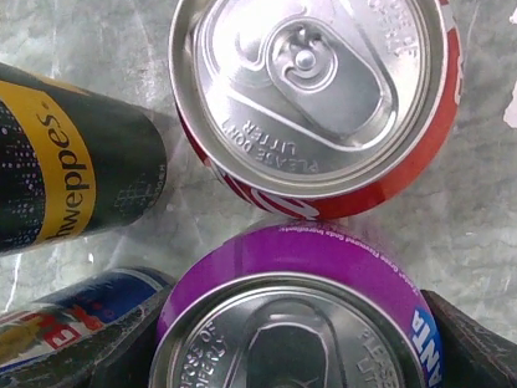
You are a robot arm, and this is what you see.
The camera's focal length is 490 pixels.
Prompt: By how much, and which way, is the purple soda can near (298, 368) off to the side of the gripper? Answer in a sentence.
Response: Lining my fingers up with the purple soda can near (298, 368) takes a sideways move of 0.3 centimeters to the left.

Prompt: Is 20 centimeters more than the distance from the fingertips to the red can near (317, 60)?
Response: Yep

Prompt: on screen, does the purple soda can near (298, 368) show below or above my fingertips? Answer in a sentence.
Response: In the photo, the purple soda can near (298, 368) is below the fingertips.

